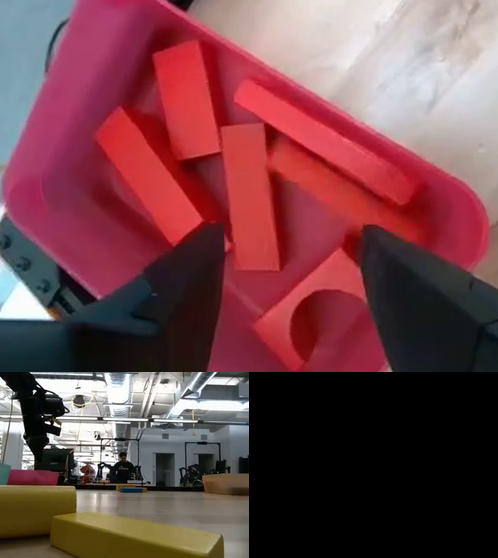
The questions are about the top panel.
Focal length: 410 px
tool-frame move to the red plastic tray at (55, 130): 0.11 m left, 0.01 m up and 0.10 m forward
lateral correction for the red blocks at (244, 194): left
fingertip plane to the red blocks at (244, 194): 0.09 m
